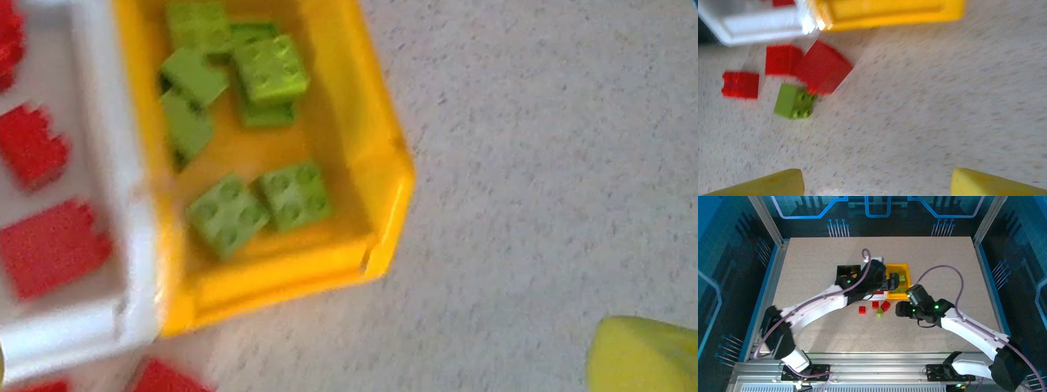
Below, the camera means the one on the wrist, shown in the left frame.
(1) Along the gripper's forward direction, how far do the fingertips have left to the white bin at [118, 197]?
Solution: Around 126 millimetres
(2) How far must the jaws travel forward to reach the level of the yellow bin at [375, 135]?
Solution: Around 185 millimetres
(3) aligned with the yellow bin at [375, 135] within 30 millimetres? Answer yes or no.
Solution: No
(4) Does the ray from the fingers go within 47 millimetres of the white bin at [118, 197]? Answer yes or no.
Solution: No
